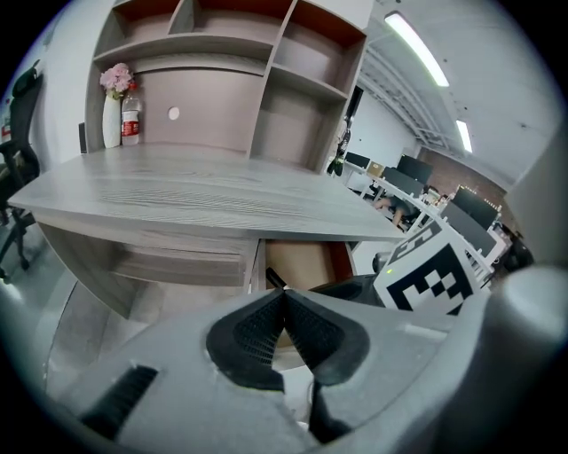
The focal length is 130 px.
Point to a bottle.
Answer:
(130, 120)

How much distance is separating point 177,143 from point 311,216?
1.761 feet

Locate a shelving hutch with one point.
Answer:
(293, 98)

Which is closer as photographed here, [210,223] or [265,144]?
[210,223]

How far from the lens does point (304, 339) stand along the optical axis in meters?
0.076

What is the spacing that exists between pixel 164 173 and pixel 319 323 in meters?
0.269

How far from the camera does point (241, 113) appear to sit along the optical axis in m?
0.371

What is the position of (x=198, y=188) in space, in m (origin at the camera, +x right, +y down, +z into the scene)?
(-0.111, -0.048, 0.153)

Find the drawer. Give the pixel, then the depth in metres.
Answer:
(302, 265), 0.273 metres

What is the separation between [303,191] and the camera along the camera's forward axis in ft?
0.799

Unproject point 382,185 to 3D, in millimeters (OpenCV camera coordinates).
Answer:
(1745, -706, 2029)

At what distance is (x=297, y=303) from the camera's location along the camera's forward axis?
0.290ft

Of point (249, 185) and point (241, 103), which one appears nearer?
point (249, 185)

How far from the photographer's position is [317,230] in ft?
0.495

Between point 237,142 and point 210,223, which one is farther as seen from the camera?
point 237,142

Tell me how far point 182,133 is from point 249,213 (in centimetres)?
50.9

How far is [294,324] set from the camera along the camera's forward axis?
0.090 m

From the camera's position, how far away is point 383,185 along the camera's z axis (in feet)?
6.472

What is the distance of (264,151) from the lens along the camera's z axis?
0.467 m

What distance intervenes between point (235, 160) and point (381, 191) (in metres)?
3.253
